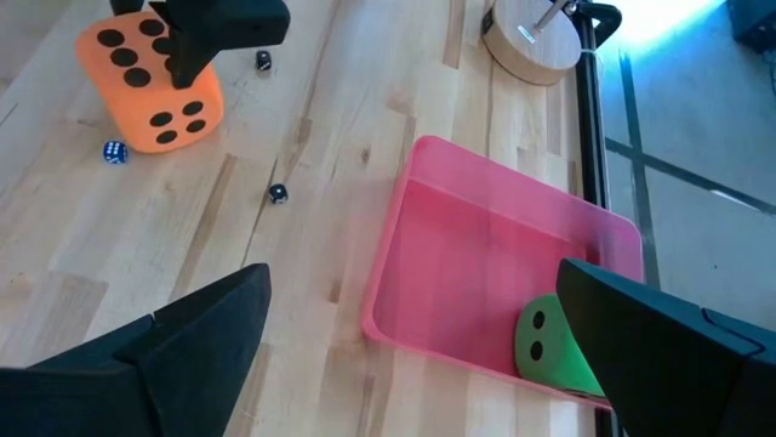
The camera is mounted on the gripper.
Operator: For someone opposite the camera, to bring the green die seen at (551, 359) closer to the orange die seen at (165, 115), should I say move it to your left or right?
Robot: right
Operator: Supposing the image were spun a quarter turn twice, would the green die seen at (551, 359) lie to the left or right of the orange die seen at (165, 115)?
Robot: left
